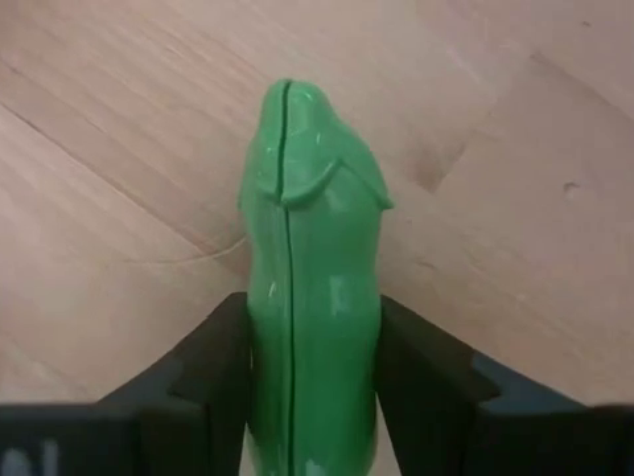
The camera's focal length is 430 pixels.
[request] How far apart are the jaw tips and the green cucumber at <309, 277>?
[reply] 23 mm
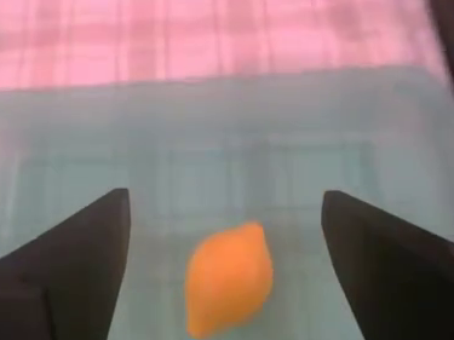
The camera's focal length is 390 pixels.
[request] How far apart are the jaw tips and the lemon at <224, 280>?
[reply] 101 mm
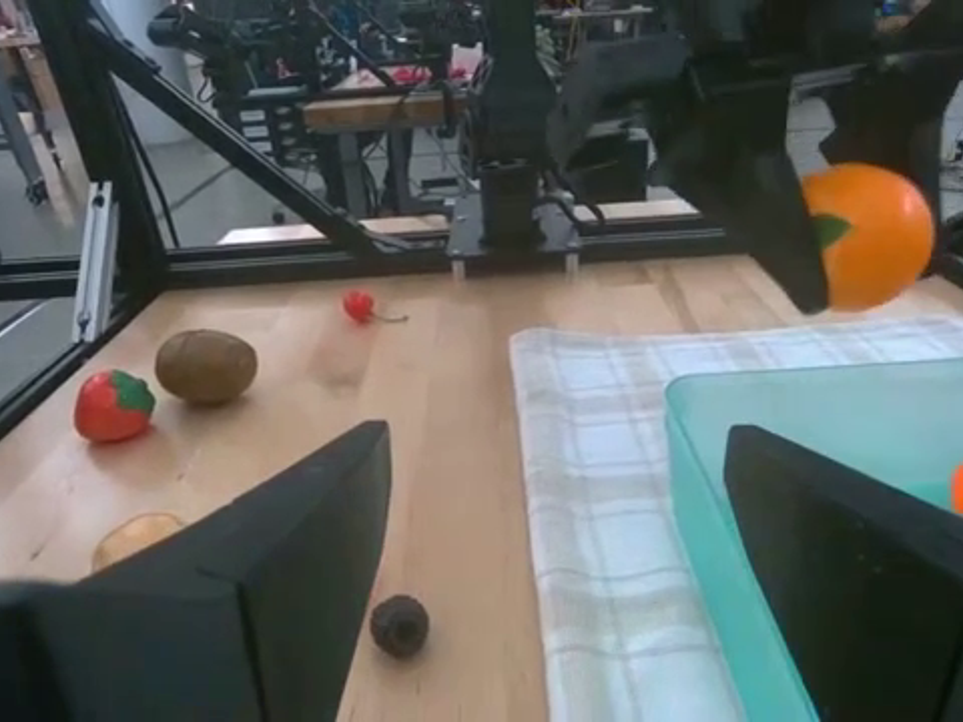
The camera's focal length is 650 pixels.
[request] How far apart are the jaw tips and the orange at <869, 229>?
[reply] 167 mm
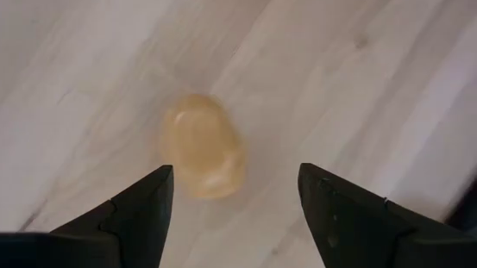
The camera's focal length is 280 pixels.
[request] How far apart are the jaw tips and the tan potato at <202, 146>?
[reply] 34 mm
